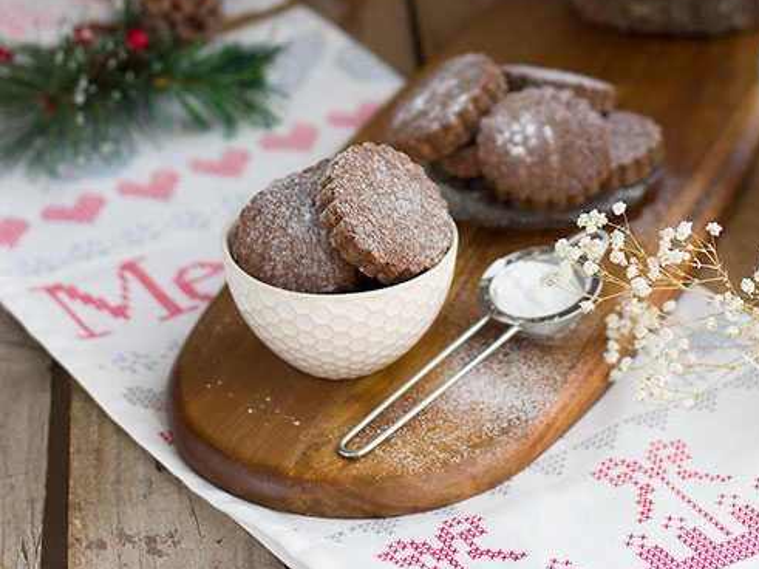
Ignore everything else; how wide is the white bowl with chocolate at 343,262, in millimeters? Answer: 88 millimeters
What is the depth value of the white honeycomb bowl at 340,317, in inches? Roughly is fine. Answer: 36 inches
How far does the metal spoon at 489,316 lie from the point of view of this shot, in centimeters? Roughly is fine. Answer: 98 centimeters
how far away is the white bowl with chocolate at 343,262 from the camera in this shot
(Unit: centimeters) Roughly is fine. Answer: 93 centimeters
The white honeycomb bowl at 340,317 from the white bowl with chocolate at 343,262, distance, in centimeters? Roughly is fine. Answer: 2 centimeters
